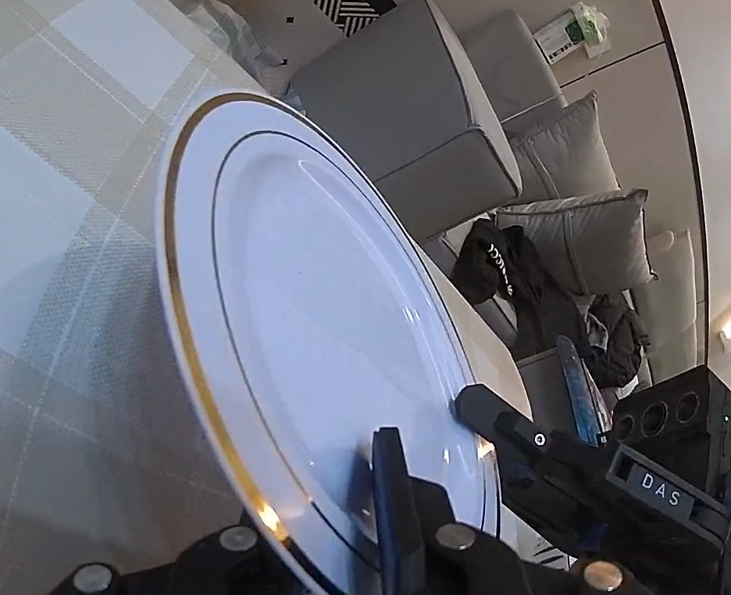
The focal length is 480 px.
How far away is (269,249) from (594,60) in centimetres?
160.7

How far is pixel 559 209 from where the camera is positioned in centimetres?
128.0

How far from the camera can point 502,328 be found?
112.4 cm

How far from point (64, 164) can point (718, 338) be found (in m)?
3.631

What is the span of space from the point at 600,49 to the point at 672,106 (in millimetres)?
414

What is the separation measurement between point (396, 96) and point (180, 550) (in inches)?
36.21

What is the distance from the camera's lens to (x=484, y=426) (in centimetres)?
20.4

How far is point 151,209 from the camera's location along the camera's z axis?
0.196 meters

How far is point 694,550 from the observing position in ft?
0.497

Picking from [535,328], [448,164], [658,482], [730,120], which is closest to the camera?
[658,482]

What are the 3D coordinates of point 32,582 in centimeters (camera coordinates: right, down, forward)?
(-9.7, 8.3, 9.6)

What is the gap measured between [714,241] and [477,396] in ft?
8.124

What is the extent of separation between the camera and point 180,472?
160 mm

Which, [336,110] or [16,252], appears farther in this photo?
[336,110]

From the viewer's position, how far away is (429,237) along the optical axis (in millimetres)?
900

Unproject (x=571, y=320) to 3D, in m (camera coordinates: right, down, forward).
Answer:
(0.634, 0.067, 1.371)

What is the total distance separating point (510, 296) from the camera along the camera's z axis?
1139mm

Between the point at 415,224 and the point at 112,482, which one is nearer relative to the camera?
the point at 112,482

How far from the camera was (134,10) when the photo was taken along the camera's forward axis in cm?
23.0

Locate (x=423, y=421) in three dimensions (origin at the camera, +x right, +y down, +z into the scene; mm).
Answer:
(23, 48, 181)

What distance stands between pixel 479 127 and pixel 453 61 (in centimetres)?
23.2

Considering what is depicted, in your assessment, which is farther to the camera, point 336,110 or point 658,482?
point 336,110

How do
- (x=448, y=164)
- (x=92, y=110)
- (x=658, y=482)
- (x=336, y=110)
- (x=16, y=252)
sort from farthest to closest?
(x=336, y=110) > (x=448, y=164) > (x=92, y=110) > (x=658, y=482) > (x=16, y=252)
